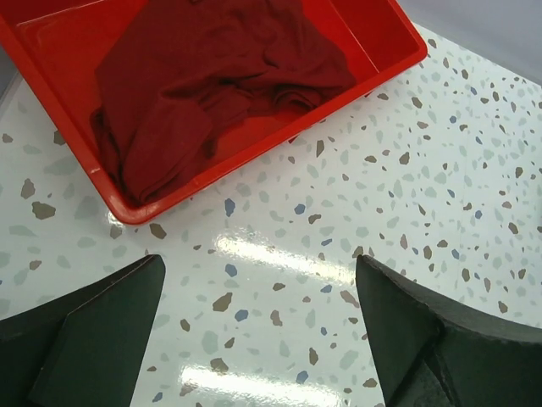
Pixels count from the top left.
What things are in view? Red tray, dark red cloth, speckled surface, two dark gripper fingers
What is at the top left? It is a red plastic tray with a dark red cloth in it.
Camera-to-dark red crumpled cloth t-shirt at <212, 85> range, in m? In camera coordinates, the dark red crumpled cloth t-shirt at <212, 85> has a depth of 0.367 meters.
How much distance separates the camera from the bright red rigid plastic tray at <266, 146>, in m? The bright red rigid plastic tray at <266, 146> appears at a camera distance of 0.336 meters.
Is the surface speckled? Yes, it is pale with scattered grey, brown and blue specks.
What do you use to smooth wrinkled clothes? An iron or a steamer
